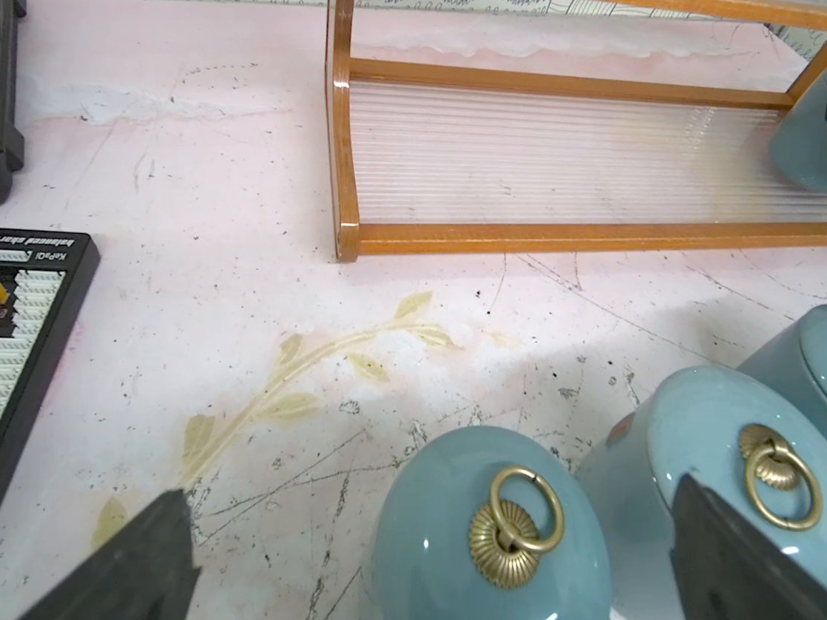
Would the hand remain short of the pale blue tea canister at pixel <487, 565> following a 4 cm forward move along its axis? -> No
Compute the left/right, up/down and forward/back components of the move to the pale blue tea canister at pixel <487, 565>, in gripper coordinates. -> You'd move 1.5 cm right, 5.4 cm down and 2.5 cm forward.
